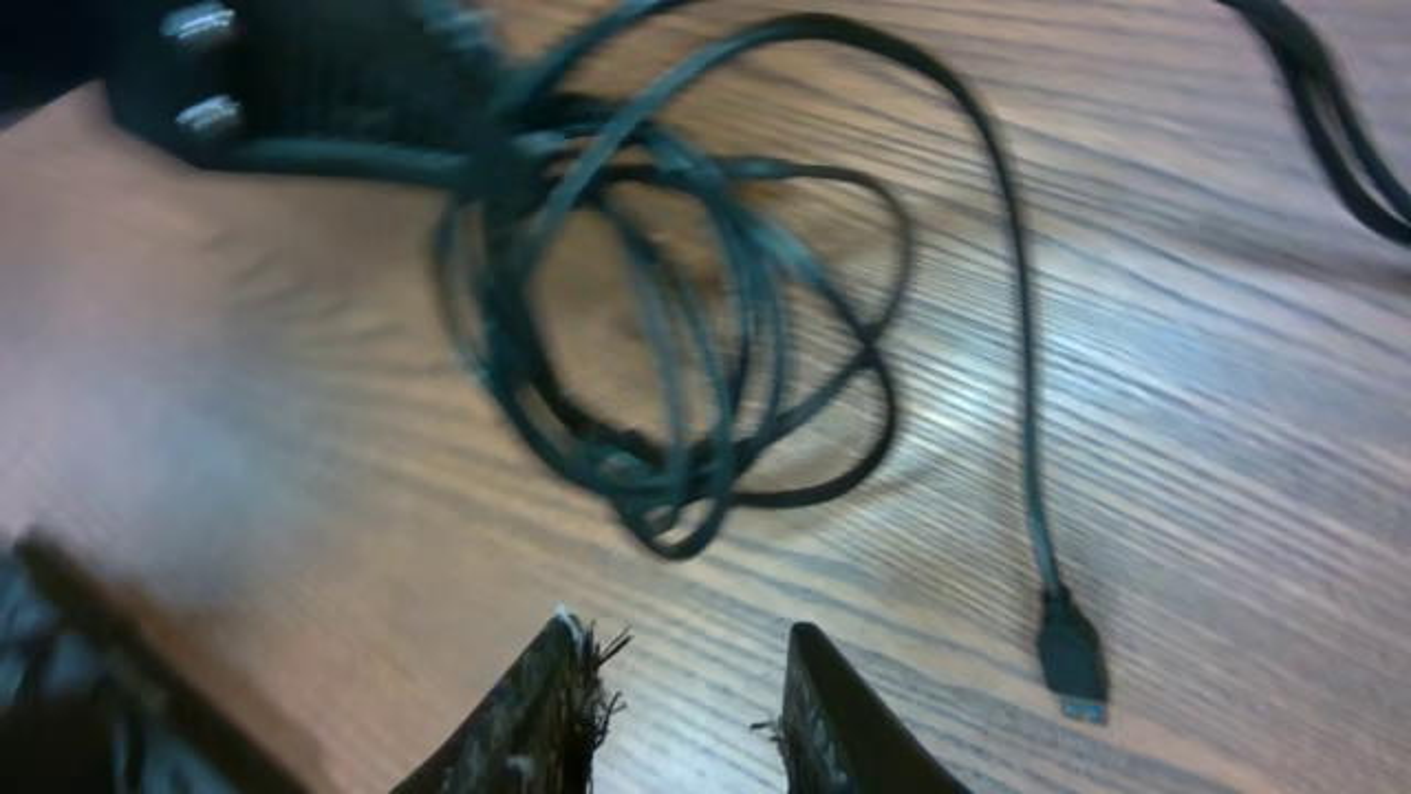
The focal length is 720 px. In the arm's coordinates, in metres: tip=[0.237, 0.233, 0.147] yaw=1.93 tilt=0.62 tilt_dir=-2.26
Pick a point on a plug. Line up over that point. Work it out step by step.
Plug: pixel (1070, 642)
Where the gripper would land: (859, 540)
Gap right in the picture ≈ 0.063 m
Gap up in the picture ≈ -0.028 m
Picture right, in the arm's axes = (cos(yaw), sin(yaw)) = (cos(1.93), sin(1.93)) = (-0.352, 0.936)
Picture up, in the arm's axes = (-sin(yaw), cos(yaw)) = (-0.936, -0.352)
Move = gap right × picture right + gap up × picture up = 0.063 × (-0.352, 0.936) + (-0.028) × (-0.936, -0.352) = (0.004, 0.069) m
New position = tip + move = (0.237, 0.233) + (0.004, 0.069) = (0.241, 0.302) m
Length of the move = √(0.004² + 0.069²) = 0.069 m
Lined up already (within 0.02 m)? 0.069 ≥ 0.02, so no
